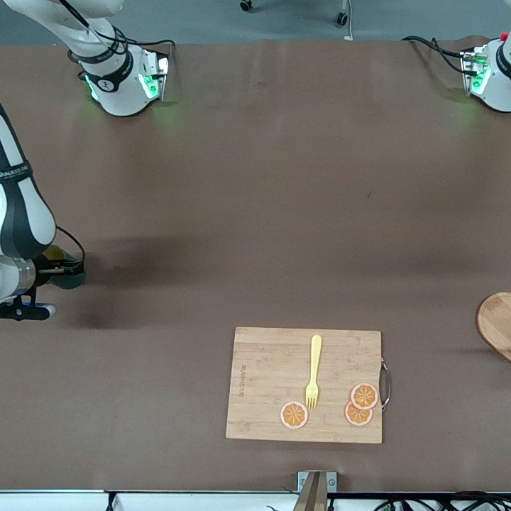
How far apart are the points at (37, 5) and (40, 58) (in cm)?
47.1
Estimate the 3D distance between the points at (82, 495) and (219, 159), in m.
0.83
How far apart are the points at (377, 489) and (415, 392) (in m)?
0.21
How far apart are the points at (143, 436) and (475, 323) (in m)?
0.77
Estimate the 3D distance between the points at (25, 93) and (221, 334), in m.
0.92
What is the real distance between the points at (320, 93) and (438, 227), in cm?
49.8
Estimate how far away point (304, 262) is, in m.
1.13
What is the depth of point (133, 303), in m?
1.10
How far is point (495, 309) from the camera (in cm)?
107.3
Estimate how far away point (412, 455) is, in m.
0.98
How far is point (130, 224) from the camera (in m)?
1.18
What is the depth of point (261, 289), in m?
1.11
